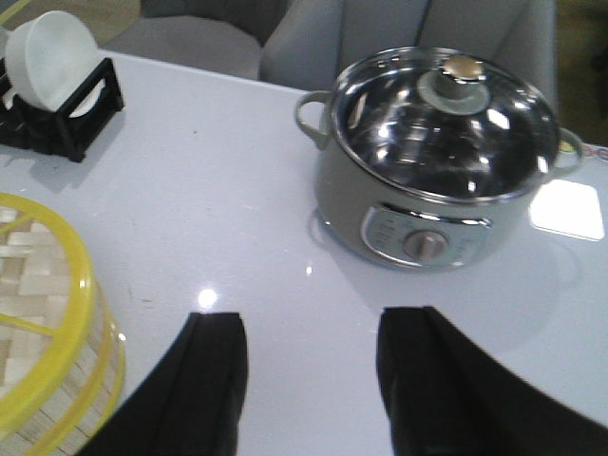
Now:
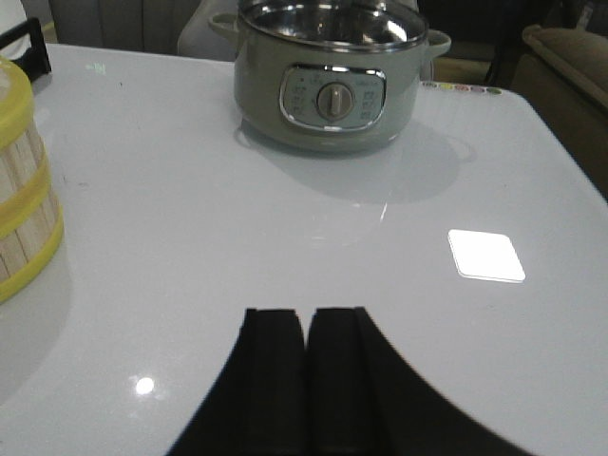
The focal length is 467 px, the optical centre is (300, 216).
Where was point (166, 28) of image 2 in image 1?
out of view
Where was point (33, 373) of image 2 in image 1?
out of view
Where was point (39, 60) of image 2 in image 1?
[112, 100]
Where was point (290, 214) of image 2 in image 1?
[356, 369]
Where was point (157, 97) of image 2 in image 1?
[230, 153]
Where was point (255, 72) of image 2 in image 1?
[337, 187]
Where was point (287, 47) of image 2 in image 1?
[377, 186]
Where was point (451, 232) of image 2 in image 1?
hidden
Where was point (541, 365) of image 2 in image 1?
out of view
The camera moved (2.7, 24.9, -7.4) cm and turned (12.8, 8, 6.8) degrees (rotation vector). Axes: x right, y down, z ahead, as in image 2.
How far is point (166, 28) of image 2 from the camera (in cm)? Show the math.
Same point in image 1: out of view, so can't triangulate
Estimated depth ≈ 137.1 cm
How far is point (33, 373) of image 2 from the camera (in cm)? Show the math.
Same point in image 1: out of view, so can't triangulate
Estimated depth ≈ 33.0 cm
